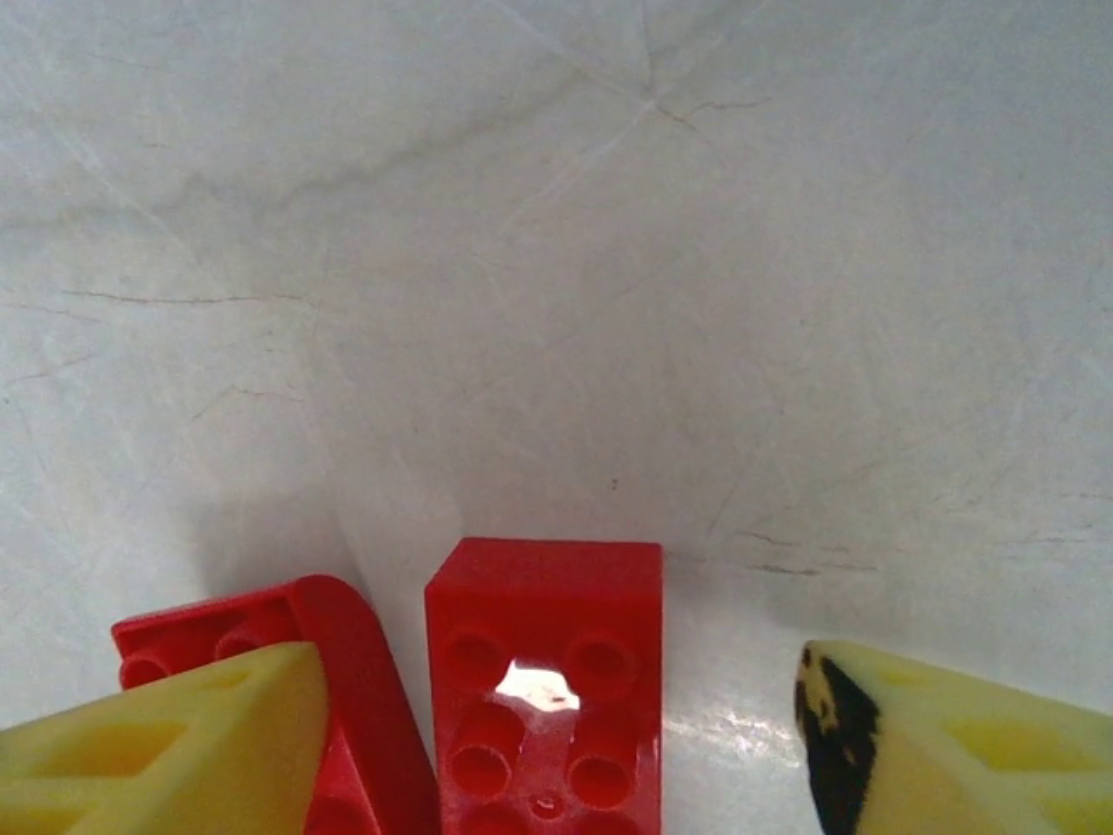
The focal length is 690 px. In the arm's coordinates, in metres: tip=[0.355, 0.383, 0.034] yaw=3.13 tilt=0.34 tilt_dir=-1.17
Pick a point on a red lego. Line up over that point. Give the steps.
Red lego: at (543, 627)
Where the gripper would land: (559, 677)
Gap right in the image ≈ -0.002 m
Gap up in the image ≈ 0.009 m
Image right, in the arm's axes = (cos(yaw), sin(yaw)) = (cos(3.13), sin(3.13)) = (-1.000, 0.012)
Image up, in the arm's axes = (-sin(yaw), cos(yaw)) = (-0.012, -1.000)
Move = gap right × image right + gap up × image up = -0.002 × (-1.000, 0.012) + 0.009 × (-0.012, -1.000) = (0.002, -0.009) m
Target = tip + move = (0.355, 0.383) + (0.002, -0.009) = (0.357, 0.374) m
Distance to move = √(0.002² + (-0.009)²) = 0.009 m
Lined up before moving (within 0.02 m)? 0.009 < 0.02, so yes
